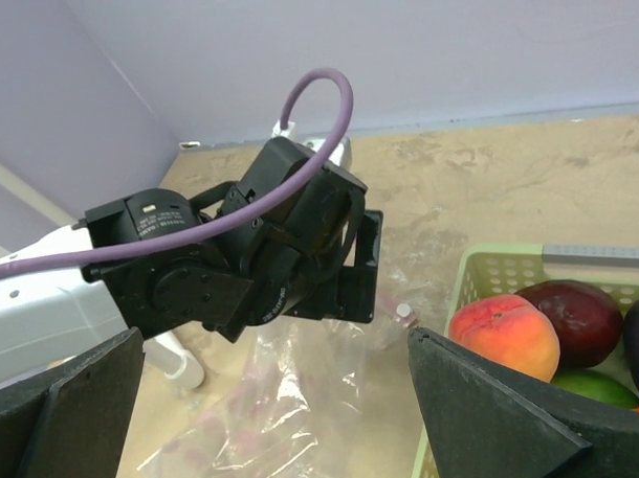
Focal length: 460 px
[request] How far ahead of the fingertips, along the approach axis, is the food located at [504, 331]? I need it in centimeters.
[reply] 10.1 cm
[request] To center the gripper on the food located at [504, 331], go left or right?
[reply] Right
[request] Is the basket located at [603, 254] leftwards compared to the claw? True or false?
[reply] False
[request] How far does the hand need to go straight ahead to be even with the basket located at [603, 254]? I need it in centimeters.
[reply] 16.5 cm
